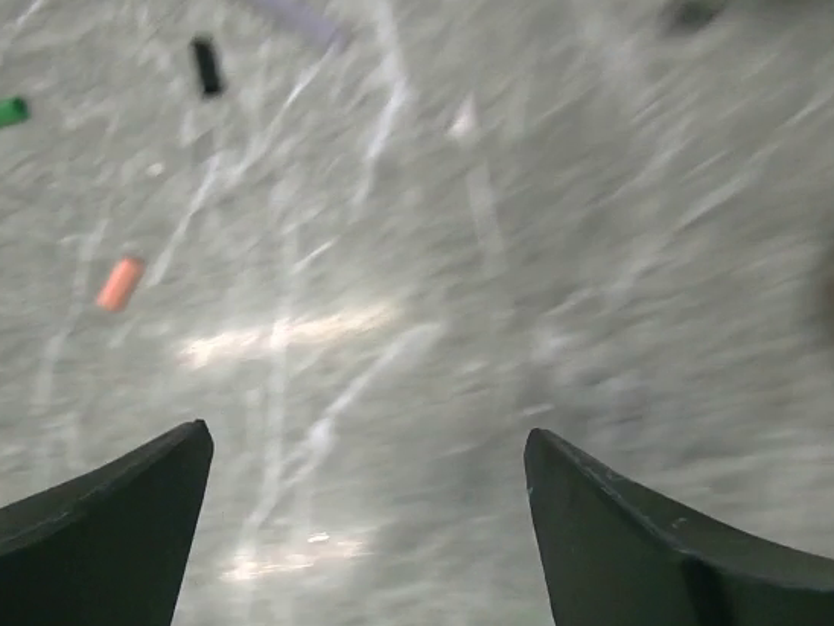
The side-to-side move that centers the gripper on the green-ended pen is 0.222 m left.
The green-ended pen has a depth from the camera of 0.343 m.
